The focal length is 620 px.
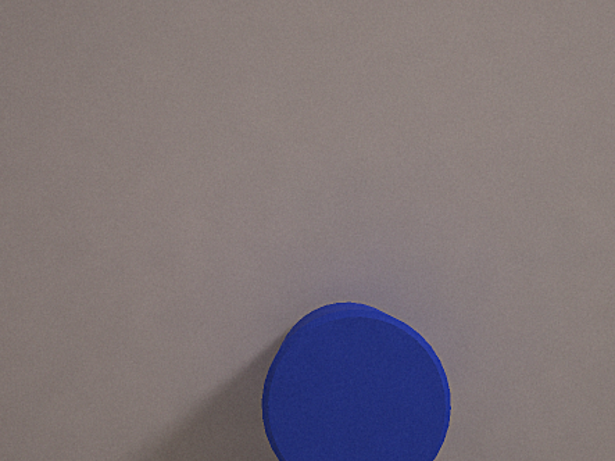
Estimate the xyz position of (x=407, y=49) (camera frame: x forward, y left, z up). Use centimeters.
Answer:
(18.2, -2.9, 5.3)

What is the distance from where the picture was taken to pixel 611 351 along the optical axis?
0.174m

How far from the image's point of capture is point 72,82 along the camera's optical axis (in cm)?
18.2

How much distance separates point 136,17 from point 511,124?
11.4cm

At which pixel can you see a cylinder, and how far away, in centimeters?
(356, 403), 12.9 centimeters

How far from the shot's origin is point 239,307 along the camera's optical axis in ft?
0.579

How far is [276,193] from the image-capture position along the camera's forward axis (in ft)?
0.587

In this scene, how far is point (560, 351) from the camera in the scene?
0.174 metres

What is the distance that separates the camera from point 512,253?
0.579ft

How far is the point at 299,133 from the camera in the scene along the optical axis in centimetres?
18.0

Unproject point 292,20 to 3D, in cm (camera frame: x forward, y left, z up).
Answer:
(18.3, 0.4, 6.2)

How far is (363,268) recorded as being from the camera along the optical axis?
177mm
